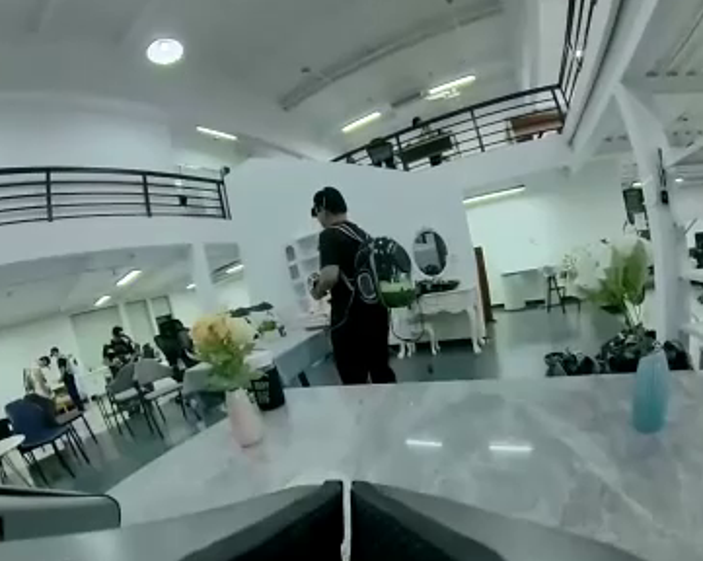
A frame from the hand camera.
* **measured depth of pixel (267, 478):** 0.41 m
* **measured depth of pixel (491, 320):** 4.48 m
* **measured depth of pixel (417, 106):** 5.54 m
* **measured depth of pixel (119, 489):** 0.40 m
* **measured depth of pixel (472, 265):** 3.45 m
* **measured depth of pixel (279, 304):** 4.52 m
